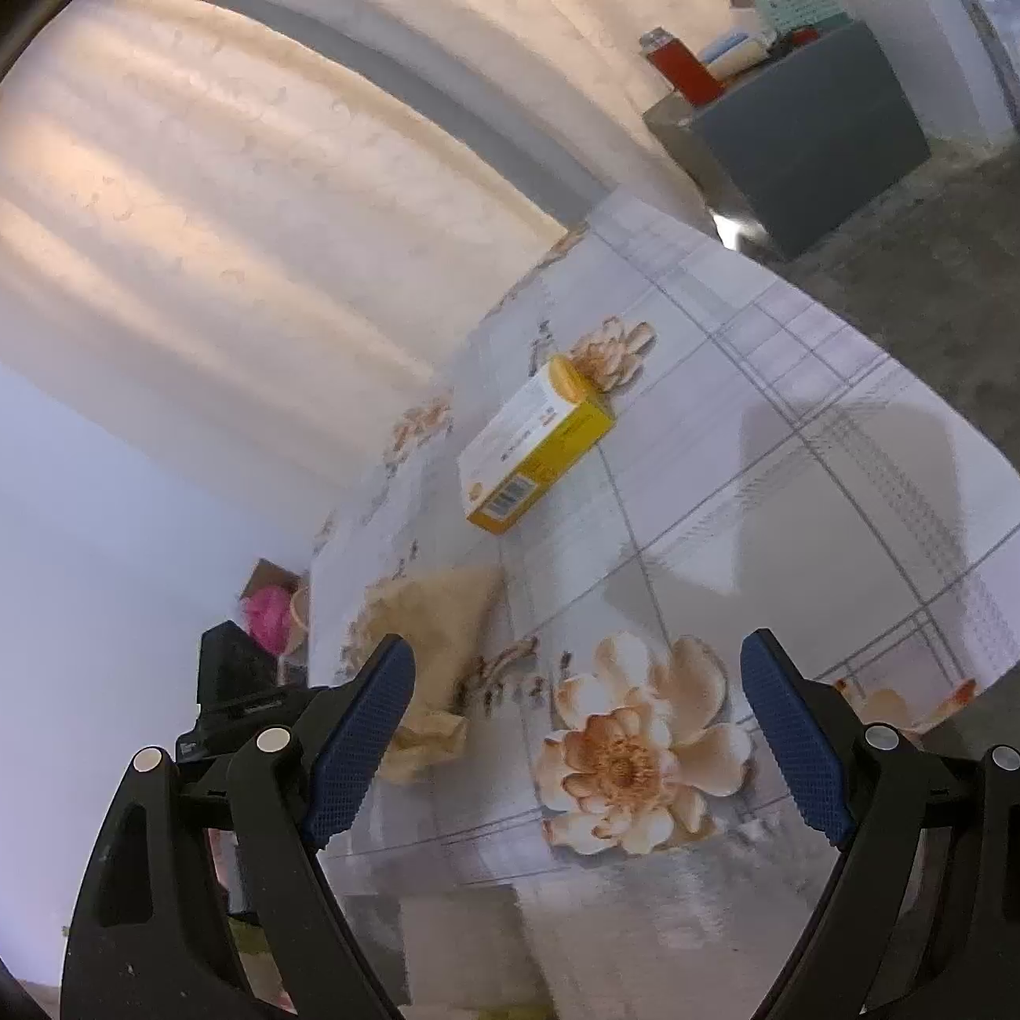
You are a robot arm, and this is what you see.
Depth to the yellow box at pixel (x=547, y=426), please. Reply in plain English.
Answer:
The yellow box at pixel (x=547, y=426) appears at a camera distance of 0.285 meters.
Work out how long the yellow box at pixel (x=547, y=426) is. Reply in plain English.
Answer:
In the real world, the longest dimension of the yellow box at pixel (x=547, y=426) is about 0.114 meters.
